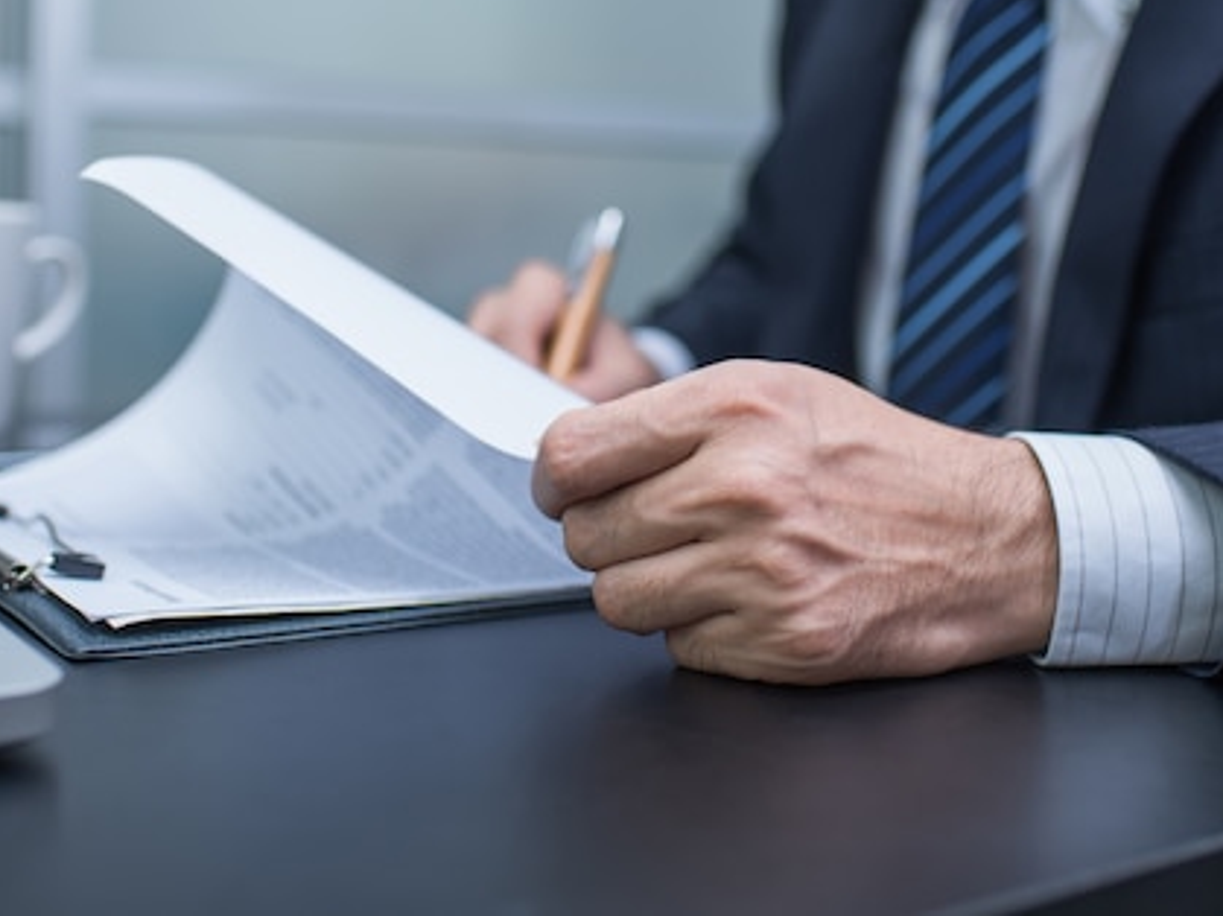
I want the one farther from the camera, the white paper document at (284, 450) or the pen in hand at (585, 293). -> The pen in hand
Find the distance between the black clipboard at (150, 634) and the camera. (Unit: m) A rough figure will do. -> 0.66 metres
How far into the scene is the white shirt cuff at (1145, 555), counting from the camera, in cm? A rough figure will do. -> 69 centimetres
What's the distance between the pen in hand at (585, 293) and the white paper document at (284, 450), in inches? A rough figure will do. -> 9 inches
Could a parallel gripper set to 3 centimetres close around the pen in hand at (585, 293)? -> Yes
